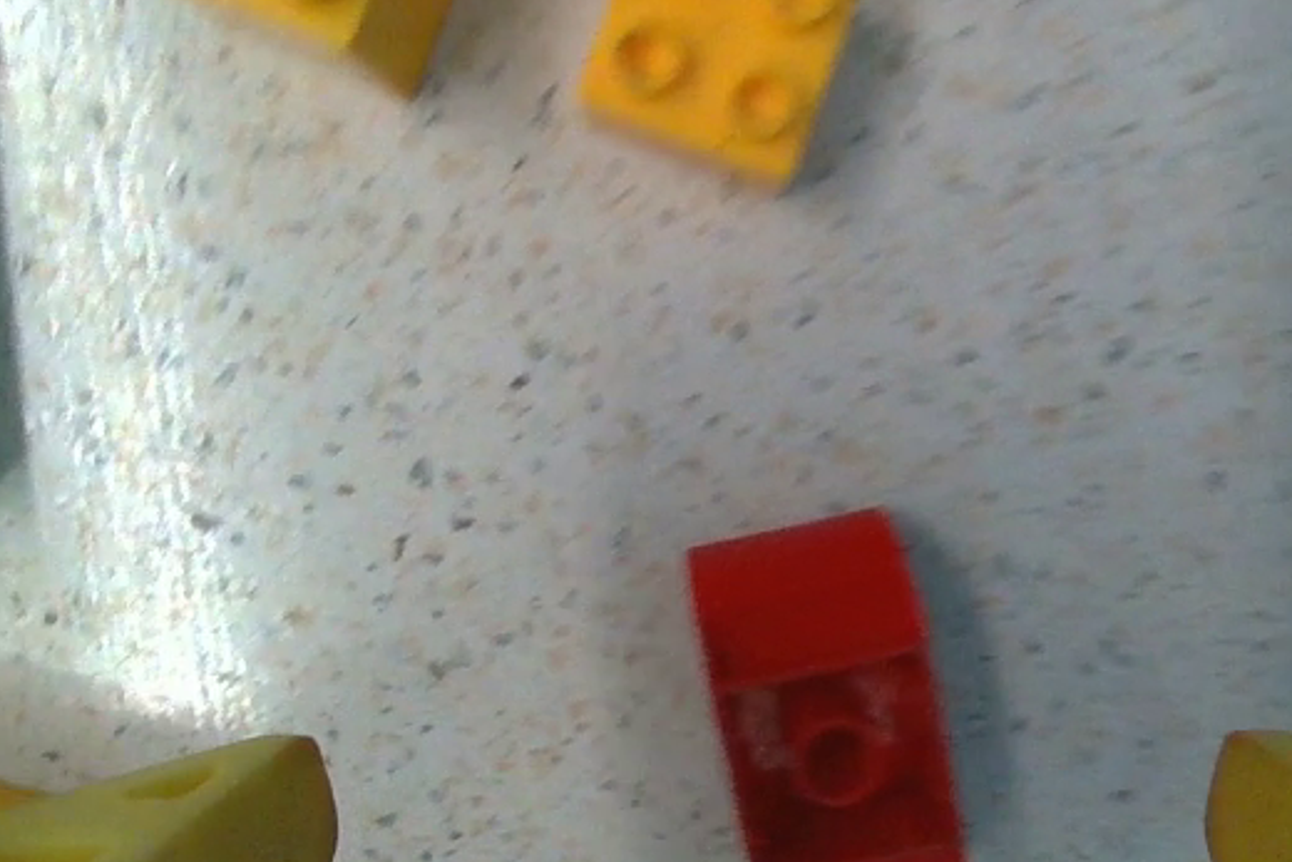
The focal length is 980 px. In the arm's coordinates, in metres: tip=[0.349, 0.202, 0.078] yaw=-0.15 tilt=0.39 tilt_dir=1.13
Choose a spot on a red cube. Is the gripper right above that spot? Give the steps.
Red cube: at (808, 612)
Going straight down, the gripper lands at: (729, 643)
Error right in the image ≈ 0.012 m
Error up in the image ≈ 0.004 m
Image right, in the arm's axes = (cos(yaw), sin(yaw)) = (cos(-0.15), sin(-0.15)) = (0.989, -0.149)
Image up, in the arm's axes = (-sin(yaw), cos(yaw)) = (0.149, 0.989)
Move = error right × image right + error up × image up = 0.012 × (0.989, -0.149) + 0.004 × (0.149, 0.989) = (0.012, 0.002) m
Target = tip + move = (0.349, 0.202) + (0.012, 0.002) = (0.361, 0.204) m
Length of the move = √(0.012² + 0.002²) = 0.012 m
Lined up (within 0.02 m)? 0.012 < 0.02, so yes
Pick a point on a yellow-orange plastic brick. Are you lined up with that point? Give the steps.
Yellow-orange plastic brick: at (714, 58)
Going straight down, the gripper lands at: (729, 643)
Error right in the image ≈ 0.000 m
Error up in the image ≈ 0.081 m
Image right, in the arm's axes = (cos(yaw), sin(yaw)) = (cos(-0.15), sin(-0.15)) = (0.989, -0.149)
Image up, in the arm's axes = (-sin(yaw), cos(yaw)) = (0.149, 0.989)
Move = error right × image right + error up × image up = 0.000 × (0.989, -0.149) + 0.081 × (0.149, 0.989) = (0.012, 0.080) m
Target = tip + move = (0.349, 0.202) + (0.012, 0.080) = (0.361, 0.282) m
Length of the move = √(0.012² + 0.080²) = 0.081 m
Lined up (within 0.02 m)? 0.081 ≥ 0.02, so no
